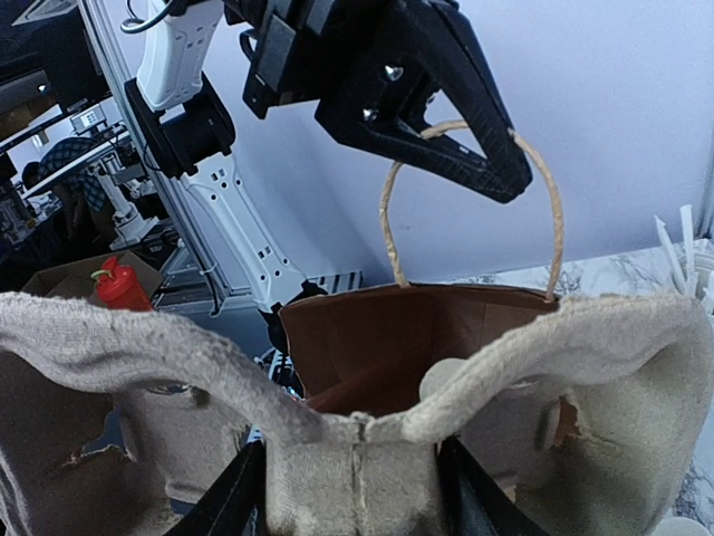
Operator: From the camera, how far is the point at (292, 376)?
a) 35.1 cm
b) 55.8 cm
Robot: b) 55.8 cm
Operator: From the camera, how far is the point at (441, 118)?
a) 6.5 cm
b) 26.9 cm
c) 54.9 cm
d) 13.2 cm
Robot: c) 54.9 cm
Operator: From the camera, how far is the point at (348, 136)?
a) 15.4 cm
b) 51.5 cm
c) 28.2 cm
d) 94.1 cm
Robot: a) 15.4 cm
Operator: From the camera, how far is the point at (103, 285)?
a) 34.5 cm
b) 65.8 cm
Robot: b) 65.8 cm
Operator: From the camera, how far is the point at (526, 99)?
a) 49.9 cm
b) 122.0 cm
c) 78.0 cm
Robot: a) 49.9 cm
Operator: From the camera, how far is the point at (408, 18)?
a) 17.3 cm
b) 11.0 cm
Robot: b) 11.0 cm
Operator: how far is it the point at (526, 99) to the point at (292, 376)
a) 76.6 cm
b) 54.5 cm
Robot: b) 54.5 cm
